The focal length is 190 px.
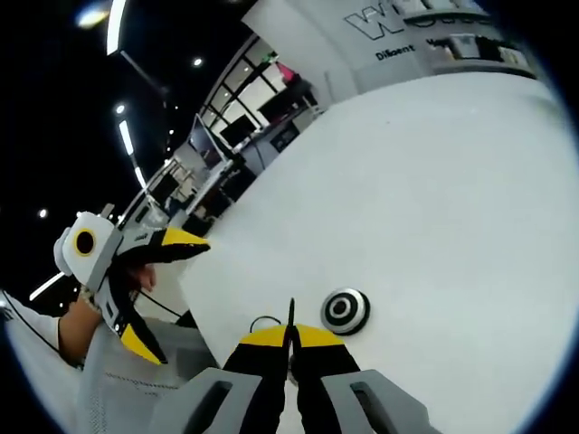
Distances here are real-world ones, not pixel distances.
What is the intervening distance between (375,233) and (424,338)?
0.426 feet

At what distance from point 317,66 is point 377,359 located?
2432 mm

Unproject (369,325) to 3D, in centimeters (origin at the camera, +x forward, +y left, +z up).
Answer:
(14.2, -6.7, -8.3)

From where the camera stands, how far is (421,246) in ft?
0.51

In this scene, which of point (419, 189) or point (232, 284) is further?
point (232, 284)

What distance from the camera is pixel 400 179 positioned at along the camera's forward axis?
0.23m

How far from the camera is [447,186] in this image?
172 mm

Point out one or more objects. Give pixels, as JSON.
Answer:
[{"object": "thin rubber ring", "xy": [289, 312]}]

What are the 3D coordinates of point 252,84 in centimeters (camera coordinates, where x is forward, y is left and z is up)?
(280.6, 74.2, 276.8)

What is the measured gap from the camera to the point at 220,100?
3.35 metres

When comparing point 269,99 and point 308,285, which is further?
point 269,99

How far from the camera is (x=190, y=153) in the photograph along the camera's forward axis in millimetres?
4363

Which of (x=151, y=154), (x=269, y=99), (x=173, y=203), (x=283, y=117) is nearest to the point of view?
(x=283, y=117)

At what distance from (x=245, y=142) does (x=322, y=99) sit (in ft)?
4.08

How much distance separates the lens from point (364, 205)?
0.25 meters

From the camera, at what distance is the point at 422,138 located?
0.26 meters

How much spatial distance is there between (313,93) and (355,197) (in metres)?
2.33

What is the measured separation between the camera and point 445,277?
12.1 cm
